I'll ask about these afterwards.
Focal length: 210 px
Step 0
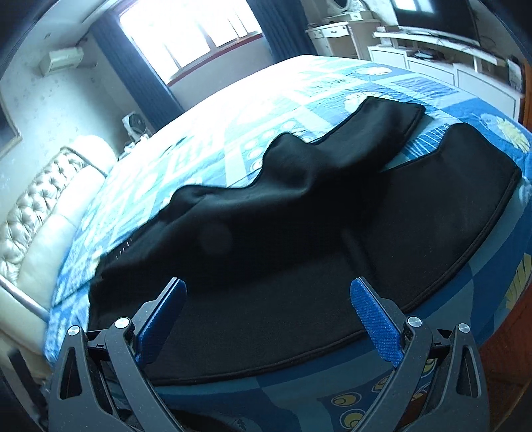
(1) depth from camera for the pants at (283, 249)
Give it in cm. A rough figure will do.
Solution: 21
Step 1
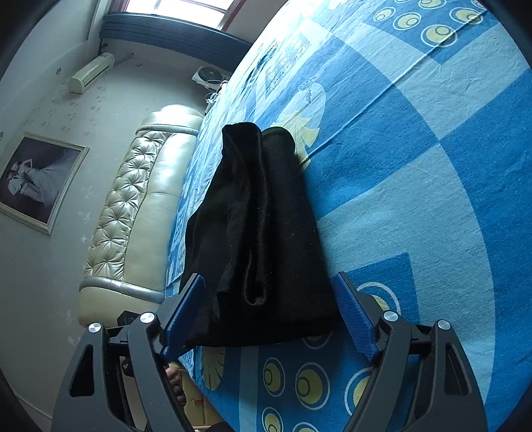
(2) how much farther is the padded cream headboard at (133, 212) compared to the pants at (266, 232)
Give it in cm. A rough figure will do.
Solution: 85
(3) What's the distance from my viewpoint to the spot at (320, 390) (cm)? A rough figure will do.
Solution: 9
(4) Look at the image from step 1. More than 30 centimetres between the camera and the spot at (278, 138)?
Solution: No
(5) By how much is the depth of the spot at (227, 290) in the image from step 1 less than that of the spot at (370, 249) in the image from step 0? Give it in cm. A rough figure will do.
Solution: 5
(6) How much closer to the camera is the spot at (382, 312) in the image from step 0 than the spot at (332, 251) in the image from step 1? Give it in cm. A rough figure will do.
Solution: 5
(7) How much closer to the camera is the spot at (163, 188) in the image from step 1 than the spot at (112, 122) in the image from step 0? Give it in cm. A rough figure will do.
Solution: 59
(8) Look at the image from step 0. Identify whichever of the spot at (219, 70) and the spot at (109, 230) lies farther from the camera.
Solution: spot at (219, 70)
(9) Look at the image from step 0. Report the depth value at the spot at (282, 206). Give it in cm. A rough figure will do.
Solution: 21
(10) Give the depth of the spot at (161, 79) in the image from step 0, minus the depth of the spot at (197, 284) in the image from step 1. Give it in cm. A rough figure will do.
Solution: 177
